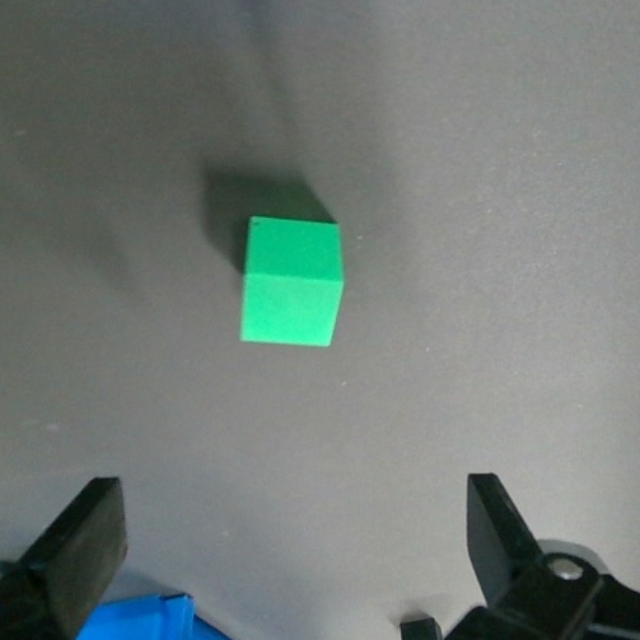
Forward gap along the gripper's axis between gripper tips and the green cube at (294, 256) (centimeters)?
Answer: ~5.9 cm.
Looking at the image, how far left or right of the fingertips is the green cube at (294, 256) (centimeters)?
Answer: Left 0.5 cm.
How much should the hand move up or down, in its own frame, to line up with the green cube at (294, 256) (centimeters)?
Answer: Up 7.1 cm.
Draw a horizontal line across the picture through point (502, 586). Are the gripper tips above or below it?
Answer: Above.
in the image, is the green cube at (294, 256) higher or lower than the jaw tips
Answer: Higher.
